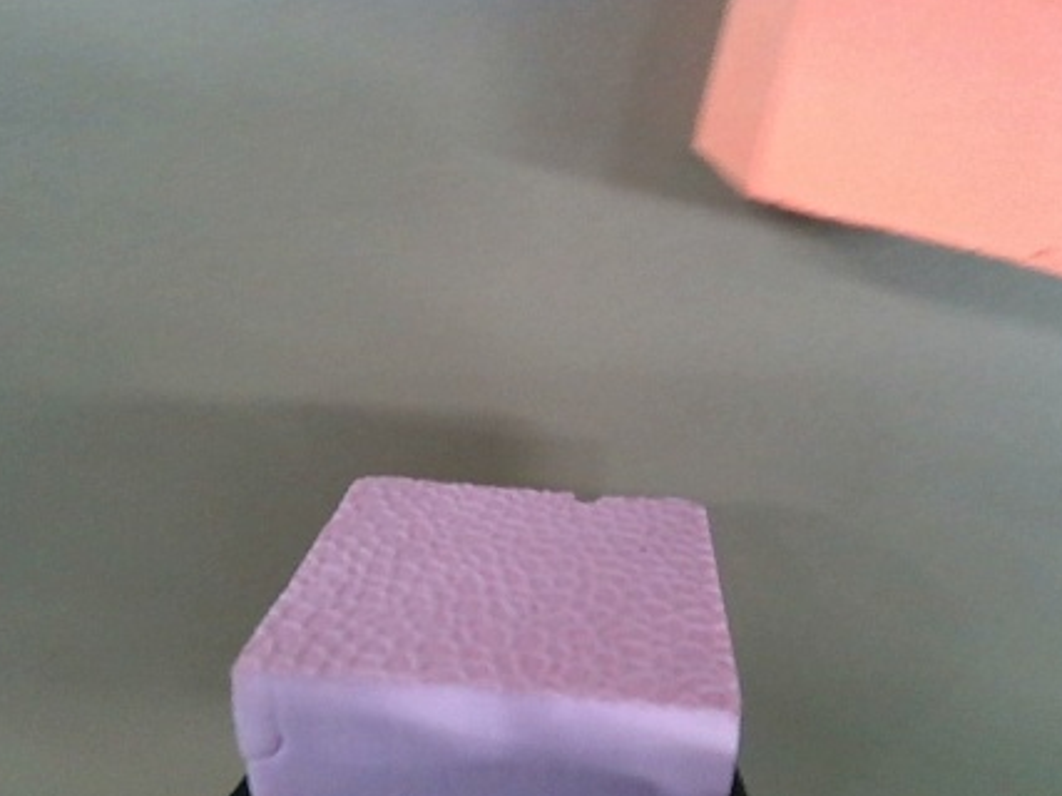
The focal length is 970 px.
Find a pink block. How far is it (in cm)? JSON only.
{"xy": [488, 687], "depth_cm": 10.6}
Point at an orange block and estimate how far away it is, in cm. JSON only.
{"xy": [991, 23], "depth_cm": 12.1}
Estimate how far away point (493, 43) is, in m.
0.176
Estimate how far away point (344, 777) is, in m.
0.111
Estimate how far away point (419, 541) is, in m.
0.137
